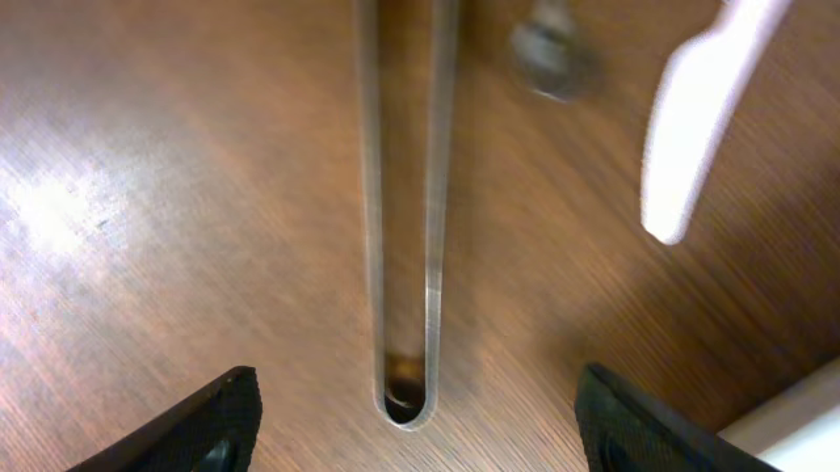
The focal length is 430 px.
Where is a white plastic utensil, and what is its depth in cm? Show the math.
Pixel: (713, 63)
Edge pixels: (659, 90), (727, 121)
Size in pixels = √((727 - 659)² + (121 - 90)²) = 75 px
Real size ≈ 2.9 cm
Depth = focal length · real size / size in pixels = 430 · 2.9 / 75 = 16.6 cm
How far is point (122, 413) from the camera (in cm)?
18.6
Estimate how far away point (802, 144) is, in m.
0.17
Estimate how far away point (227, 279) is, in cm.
18.0
